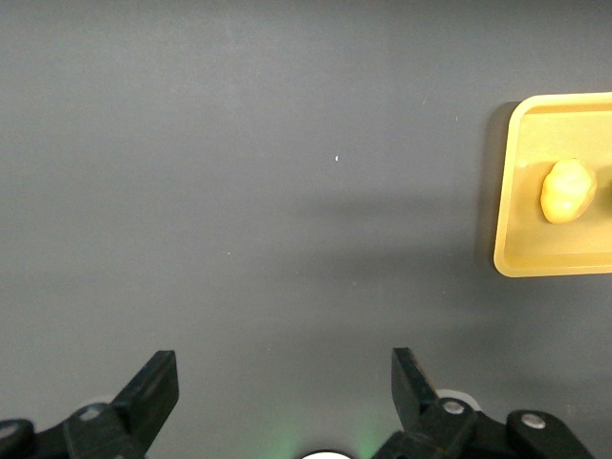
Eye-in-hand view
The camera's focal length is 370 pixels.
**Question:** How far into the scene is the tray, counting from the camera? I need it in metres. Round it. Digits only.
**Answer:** 0.53

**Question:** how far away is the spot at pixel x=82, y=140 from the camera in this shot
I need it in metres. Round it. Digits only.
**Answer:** 0.52

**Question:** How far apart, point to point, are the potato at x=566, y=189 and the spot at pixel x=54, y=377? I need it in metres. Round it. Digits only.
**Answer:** 0.87

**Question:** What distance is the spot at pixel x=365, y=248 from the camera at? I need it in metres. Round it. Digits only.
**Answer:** 0.58

